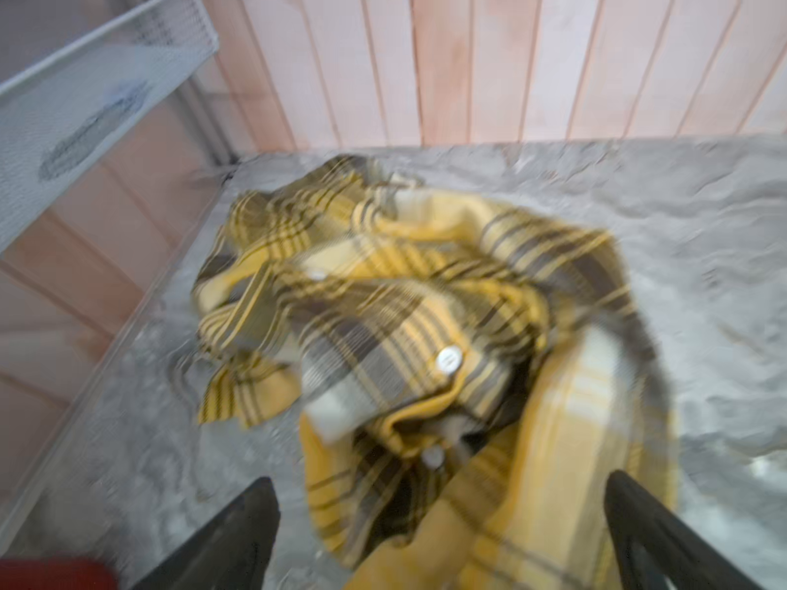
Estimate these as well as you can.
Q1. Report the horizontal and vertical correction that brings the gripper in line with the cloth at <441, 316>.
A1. The move is 0.1 inches to the right and 0.3 inches up.

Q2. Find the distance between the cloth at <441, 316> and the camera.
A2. I'd say 6.4 inches.

